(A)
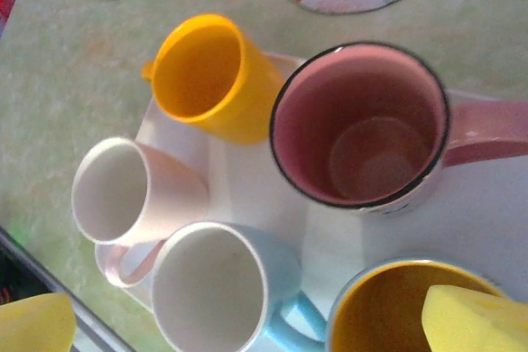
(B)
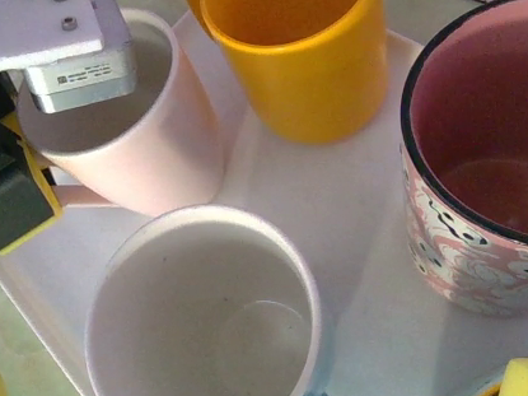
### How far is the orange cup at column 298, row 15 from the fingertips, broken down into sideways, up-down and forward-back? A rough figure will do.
3 cm right, then 5 cm up, then 24 cm forward

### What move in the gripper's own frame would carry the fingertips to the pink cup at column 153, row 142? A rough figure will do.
4 cm left, then 0 cm up, then 13 cm forward

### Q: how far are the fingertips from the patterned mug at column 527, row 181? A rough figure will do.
21 cm

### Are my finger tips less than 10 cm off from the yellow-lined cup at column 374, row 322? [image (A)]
nope

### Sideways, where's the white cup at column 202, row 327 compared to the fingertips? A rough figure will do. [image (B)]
2 cm left

